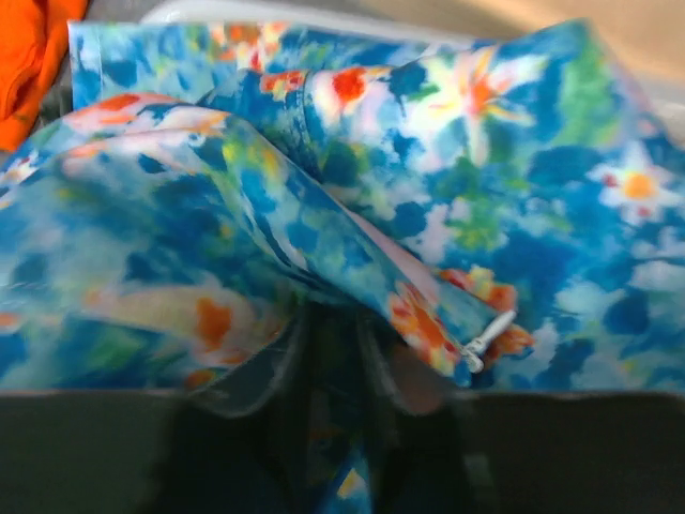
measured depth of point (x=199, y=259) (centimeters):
12.7
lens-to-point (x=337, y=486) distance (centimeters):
12.3
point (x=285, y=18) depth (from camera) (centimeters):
20.5
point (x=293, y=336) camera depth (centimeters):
10.6
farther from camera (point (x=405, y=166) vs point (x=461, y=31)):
point (x=461, y=31)
